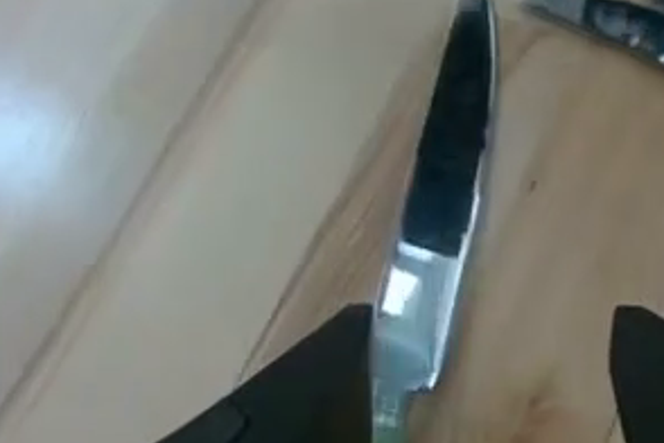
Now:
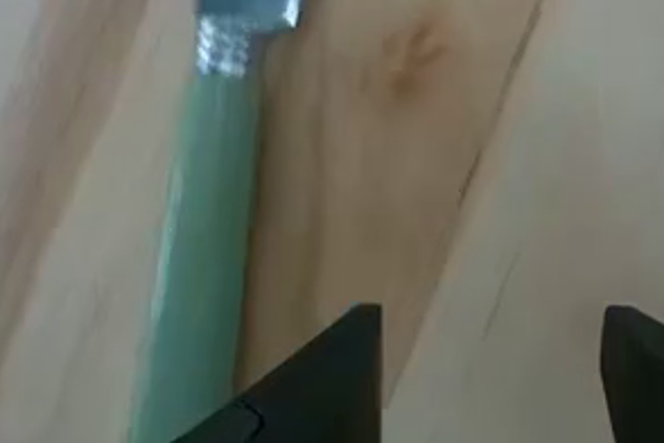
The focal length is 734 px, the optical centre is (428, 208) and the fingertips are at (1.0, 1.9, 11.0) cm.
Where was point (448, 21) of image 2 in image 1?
[558, 388]
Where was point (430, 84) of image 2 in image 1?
[543, 441]
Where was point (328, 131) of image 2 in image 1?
out of view
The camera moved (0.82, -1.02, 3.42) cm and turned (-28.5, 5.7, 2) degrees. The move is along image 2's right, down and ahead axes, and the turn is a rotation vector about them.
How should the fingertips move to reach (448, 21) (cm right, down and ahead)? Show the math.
In image 1: (558, 388)
Lens distortion: small
Corrected for the turn = (558, 388) rotated by (28.5, -5.7, -2) degrees = (482, 12)
Shift in x = 482 - 448 = 34 px
Pixels from centre = 482 - 428 = 54 px
Depth = (focal length * move right - pixels from centre * move ahead) / shift = (734 * 0.82 - 54 * 3.42) / 34 = (601.88 - 184.68) / 34 = 417.2 / 34 = 12.3 cm
Right of the camera = (x - centre x) * depth / focal length = (448 - 428) * 12.3 / 734 = 0.3 cm
Down from the camera = (y - centre y) * depth / focal length = (21 - 208) * 12.3 / 734 = -3.1 cm
From the fingertips = (right, down, depth) - fingertips = (0.3, -3.1, 12.3) - (1.0, 1.9, 11.0) = (-0.7, -5.0, 1.3) cm
Between the fingers? no
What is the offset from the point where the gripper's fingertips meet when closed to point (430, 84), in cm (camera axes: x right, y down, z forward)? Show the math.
In image 1: (543, 441)
Lens distortion: small
Corrected for the turn = (543, 441) rotated by (28.5, -5.7, -2) degrees = (467, 63)
Shift in x = 467 - 430 = 37 px
Pixels from centre = 467 - 428 = 39 px
Depth = (focal length * move right - pixels from centre * move ahead) / shift = (734 * 0.82 - 39 * 3.42) / 37 = (601.88 - 133.38) / 37 = 468.5 / 37 = 12.7 cm
Right of the camera = (x - centre x) * depth / focal length = (430 - 428) * 12.7 / 734 = 0.0 cm
Down from the camera = (y - centre y) * depth / focal length = (84 - 208) * 12.7 / 734 = -2.1 cm
From the fingertips = (right, down, depth) - fingertips = (0.0, -2.1, 12.7) - (1.0, 1.9, 11.0) = (-1.0, -4.0, 1.7) cm
Between the fingers? no
